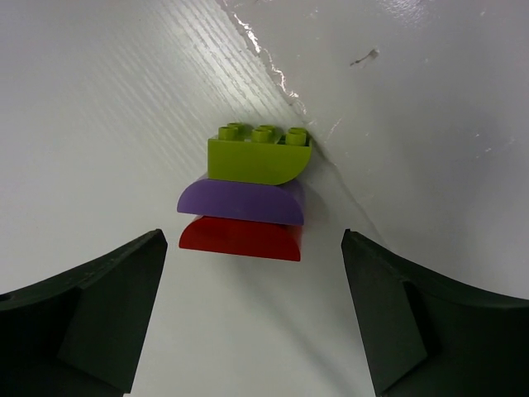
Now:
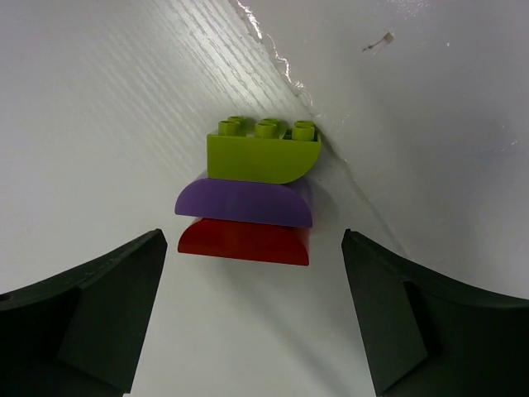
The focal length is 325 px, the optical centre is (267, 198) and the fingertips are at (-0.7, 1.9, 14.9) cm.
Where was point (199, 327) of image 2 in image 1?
[202, 322]
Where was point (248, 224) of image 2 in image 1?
[245, 222]
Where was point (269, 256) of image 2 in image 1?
[264, 252]
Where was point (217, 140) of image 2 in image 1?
[217, 144]
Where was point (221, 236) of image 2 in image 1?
[221, 233]
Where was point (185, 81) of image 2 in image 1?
[189, 90]
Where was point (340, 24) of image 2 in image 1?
[331, 41]
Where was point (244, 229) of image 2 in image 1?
[241, 226]
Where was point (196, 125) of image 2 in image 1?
[198, 130]
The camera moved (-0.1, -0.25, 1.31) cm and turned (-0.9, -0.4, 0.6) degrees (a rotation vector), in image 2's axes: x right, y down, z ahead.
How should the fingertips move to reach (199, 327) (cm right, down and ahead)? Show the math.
In image 1: (202, 322)
Lens distortion: small, but there's too little parallax to triangulate reliably
Depth by eye ≈ 21.2 cm
Right of the camera = (x - centre x) * depth / focal length = (199 - 267) * 21.2 / 325 = -4.4 cm
Down from the camera = (y - centre y) * depth / focal length = (327 - 198) * 21.2 / 325 = 8.4 cm
From the fingertips = (right, down, depth) - fingertips = (-4.4, 8.4, 21.2) - (-0.7, 1.9, 14.9) = (-3.7, 6.5, 6.3) cm
If I closed now, would that point be between the fingertips? no
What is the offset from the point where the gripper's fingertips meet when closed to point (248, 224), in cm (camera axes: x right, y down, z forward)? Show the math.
In image 1: (245, 222)
Lens distortion: small
Corrected for the turn = (245, 222) rotated by (0.9, 0.4, -0.6) degrees = (248, 217)
Parallax in y = 217 - 224 = -7 px, too small to triangulate
Depth by eye ≈ 14.8 cm
Right of the camera = (x - centre x) * depth / focal length = (248 - 267) * 14.8 / 325 = -0.9 cm
Down from the camera = (y - centre y) * depth / focal length = (224 - 198) * 14.8 / 325 = 1.2 cm
From the fingertips = (right, down, depth) - fingertips = (-0.9, 1.2, 14.8) - (-0.7, 1.9, 14.9) = (-0.2, -0.7, -0.1) cm
If I closed now, would that point be between the fingertips? yes
